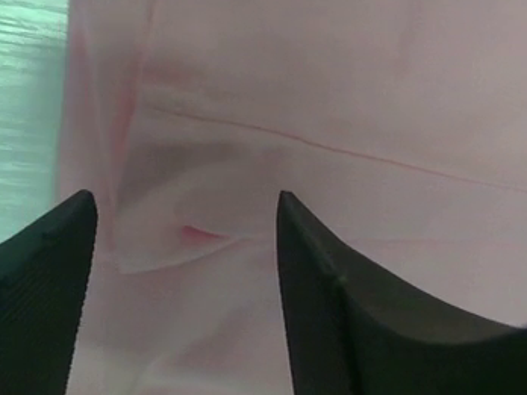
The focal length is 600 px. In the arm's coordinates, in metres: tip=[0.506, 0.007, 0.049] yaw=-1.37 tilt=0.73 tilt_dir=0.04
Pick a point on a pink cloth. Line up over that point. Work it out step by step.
Pink cloth: pixel (409, 18)
Going straight down, the gripper lands at: (172, 174)
Error right in the image ≈ 0.071 m
Error up in the image ≈ 0.047 m
Image right, in the arm's axes = (cos(yaw), sin(yaw)) = (cos(-1.37), sin(-1.37)) = (0.199, -0.980)
Image up, in the arm's axes = (-sin(yaw), cos(yaw)) = (0.980, 0.199)
Move = error right * image right + error up * image up = 0.071 * (0.199, -0.980) + 0.047 * (0.980, 0.199) = (0.060, -0.060) m
Goal = tip + move = (0.506, 0.007) + (0.060, -0.060) = (0.566, -0.053) m
Distance to move = sqrt(0.060^2 + (-0.060)^2) = 0.085 m
Lined up already (within 0.02 m)? 0.085 >= 0.02, so no
